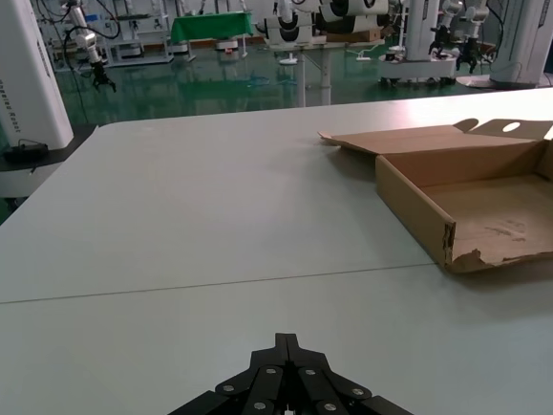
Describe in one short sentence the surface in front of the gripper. It is a smooth white tabletop with a thin seam running across it.
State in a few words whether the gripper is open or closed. It looks closed.
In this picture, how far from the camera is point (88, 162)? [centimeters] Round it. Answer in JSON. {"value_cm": 66}
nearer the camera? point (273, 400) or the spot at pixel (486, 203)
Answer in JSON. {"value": "point (273, 400)"}
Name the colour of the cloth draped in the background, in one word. Green
